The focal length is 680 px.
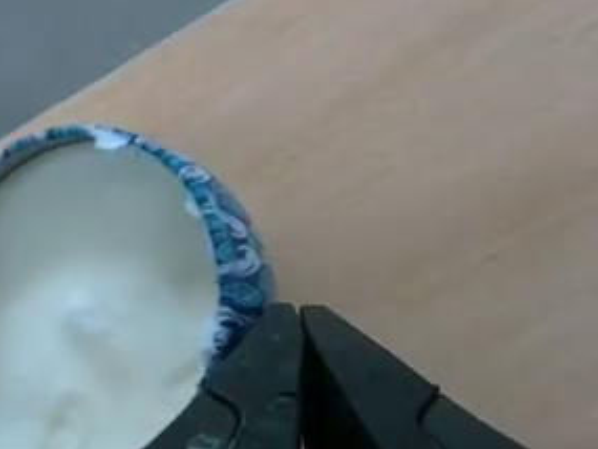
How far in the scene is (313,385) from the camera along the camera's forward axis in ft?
0.287

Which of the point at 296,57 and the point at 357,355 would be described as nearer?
the point at 357,355

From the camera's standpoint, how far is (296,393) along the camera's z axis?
0.077 metres

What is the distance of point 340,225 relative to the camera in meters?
0.134

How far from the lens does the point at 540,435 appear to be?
11.8 cm

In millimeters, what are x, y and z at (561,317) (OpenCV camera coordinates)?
(45, 16, 122)

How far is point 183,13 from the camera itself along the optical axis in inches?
51.47

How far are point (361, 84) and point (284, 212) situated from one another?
1.21 inches

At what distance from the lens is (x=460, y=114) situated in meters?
0.135

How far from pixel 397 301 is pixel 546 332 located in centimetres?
2.6

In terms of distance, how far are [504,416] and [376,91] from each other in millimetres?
66

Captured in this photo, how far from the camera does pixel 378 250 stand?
0.131 metres

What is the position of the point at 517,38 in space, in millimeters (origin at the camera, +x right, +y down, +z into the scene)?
(42, -36, 137)

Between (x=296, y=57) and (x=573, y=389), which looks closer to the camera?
(x=573, y=389)

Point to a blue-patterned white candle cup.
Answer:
(84, 340)

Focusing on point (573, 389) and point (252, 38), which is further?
point (252, 38)

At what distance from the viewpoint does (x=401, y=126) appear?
137 millimetres
